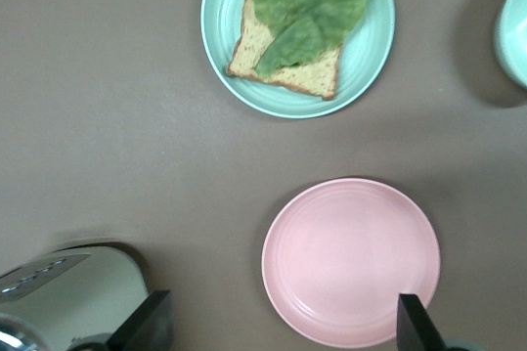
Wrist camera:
- tool tip to the pink plate seen at 351,260 along axis (millimetres): 274
- L/R offset to the pink plate seen at 351,260 (millimetres): right: 58
